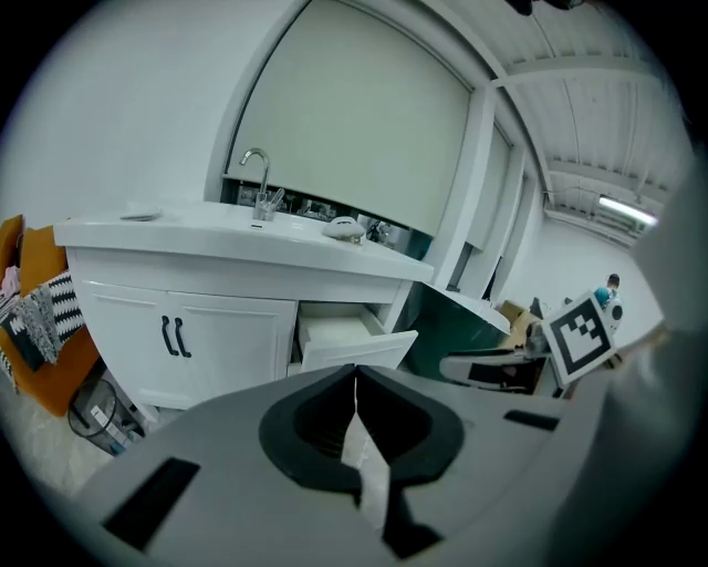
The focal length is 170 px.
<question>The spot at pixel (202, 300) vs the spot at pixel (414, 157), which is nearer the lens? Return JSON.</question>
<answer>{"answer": "spot at pixel (202, 300)"}</answer>
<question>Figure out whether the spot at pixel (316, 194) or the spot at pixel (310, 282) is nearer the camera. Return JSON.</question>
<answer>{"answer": "spot at pixel (310, 282)"}</answer>
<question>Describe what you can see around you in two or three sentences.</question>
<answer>I'm facing a white vanity with a sink, a chrome faucet, two cabinet doors with dark handles and an open drawer, set below a window with a pale blind pulled most of the way down. To the left are an orange seat with black-and-white patterned fabric and a bin on the floor, and to the right are a tilted black-and-white marker board and assorted clutter. My gripper fills the bottom of the view, with a pale, pointed strip visible at its dark jaws.</answer>
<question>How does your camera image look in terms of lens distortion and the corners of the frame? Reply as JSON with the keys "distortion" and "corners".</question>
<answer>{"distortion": "strong fisheye curvature that bends straight edges", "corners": "dark, outside the round lens view"}</answer>
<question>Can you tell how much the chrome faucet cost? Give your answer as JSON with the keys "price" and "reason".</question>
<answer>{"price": null, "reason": "I can't tell what the faucet cost from a photo, and no price for it is visible."}</answer>
